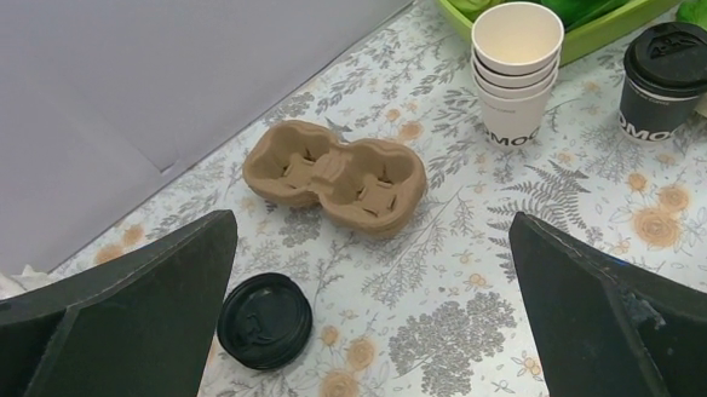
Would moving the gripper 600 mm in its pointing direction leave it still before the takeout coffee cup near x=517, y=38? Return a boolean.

False

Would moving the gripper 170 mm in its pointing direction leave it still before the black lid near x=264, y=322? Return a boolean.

False

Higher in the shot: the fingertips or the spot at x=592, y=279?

In the shot, the fingertips appear higher than the spot at x=592, y=279.

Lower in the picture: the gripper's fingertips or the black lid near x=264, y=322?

The black lid near x=264, y=322 is lower in the picture.

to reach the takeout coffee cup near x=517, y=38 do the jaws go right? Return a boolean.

True

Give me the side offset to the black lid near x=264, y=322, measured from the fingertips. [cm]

From here, 11.5 cm to the left.

